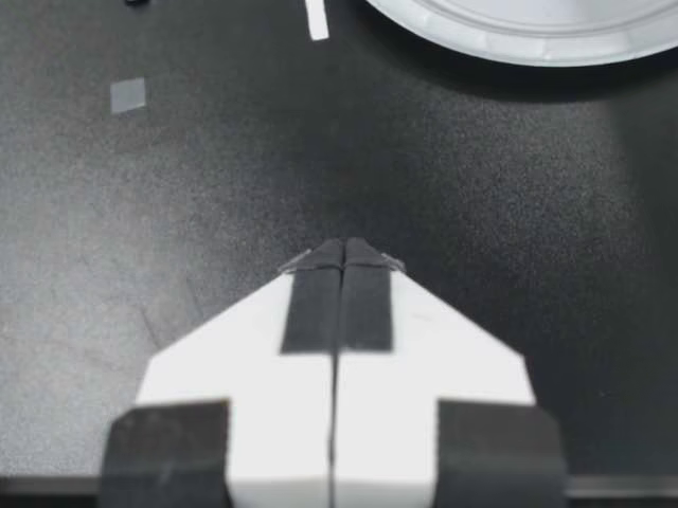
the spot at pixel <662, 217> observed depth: 30 cm
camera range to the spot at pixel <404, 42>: 34 cm
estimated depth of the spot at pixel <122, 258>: 32 cm
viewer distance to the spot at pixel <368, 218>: 31 cm
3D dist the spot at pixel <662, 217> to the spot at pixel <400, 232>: 11 cm
